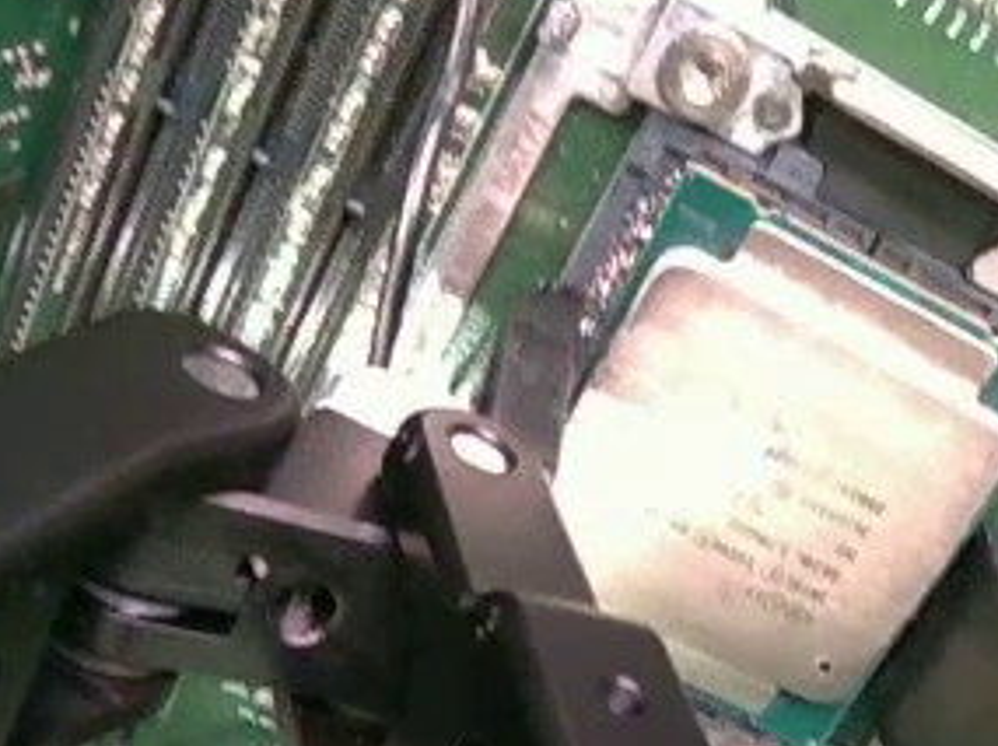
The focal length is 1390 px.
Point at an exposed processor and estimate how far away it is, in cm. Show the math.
Position in the image: (793, 425)
Edge pixels: (606, 344), (939, 571)
Size in the image = √((939 - 606)² + (571 - 344)²) = 403 px
Physical size ≈ 4.2 cm
Distance from the camera = focal length × physical size / size in the image = 1390 × 4.2 / 403 = 14.5 cm
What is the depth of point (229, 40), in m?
0.133
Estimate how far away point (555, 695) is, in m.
0.083
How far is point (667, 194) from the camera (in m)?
0.136
